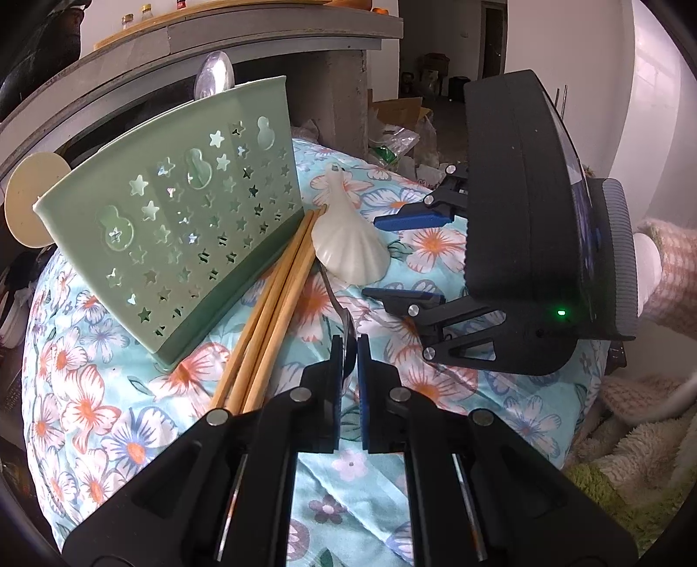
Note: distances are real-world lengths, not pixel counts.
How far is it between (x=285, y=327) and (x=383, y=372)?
9.1 centimetres

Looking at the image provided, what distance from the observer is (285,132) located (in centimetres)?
18.3

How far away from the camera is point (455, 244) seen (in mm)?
226

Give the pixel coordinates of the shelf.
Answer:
(283, 37)

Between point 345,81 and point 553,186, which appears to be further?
point 345,81

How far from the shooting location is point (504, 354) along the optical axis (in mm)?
110

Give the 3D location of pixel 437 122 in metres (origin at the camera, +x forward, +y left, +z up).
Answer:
(2.355, -0.906, 1.615)

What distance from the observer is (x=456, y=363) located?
0.427 feet

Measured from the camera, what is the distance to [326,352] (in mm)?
160

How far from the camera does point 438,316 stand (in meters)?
0.142

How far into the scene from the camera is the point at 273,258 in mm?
217

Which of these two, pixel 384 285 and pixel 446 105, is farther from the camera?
pixel 446 105

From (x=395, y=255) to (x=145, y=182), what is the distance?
0.184 metres

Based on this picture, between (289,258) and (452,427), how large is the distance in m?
0.172

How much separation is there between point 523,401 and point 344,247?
0.159 m

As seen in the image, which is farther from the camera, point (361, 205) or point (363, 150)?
point (363, 150)

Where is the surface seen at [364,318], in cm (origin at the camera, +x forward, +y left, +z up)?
(17.7, -1.0, -2.7)

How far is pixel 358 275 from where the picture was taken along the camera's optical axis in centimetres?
19.2
